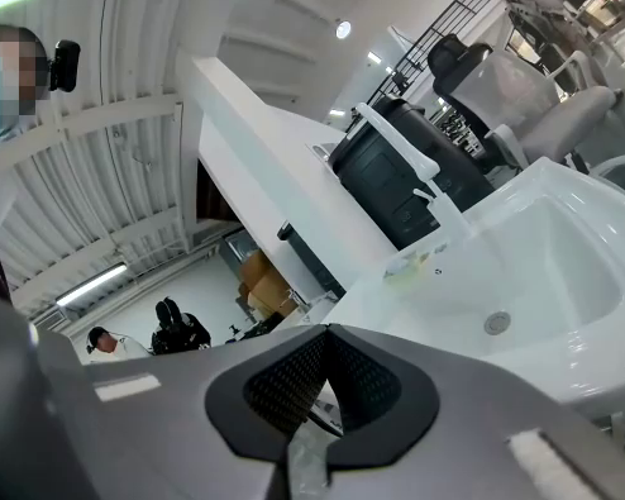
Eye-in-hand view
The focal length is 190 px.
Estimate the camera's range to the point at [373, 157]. ~79.6 centimeters
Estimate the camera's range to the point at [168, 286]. ~307.1 centimeters
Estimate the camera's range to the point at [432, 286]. ~42.6 centimeters
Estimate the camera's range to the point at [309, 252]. ~140.4 centimeters
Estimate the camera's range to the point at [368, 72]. ~387.1 centimeters
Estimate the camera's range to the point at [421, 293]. ~44.7 centimeters
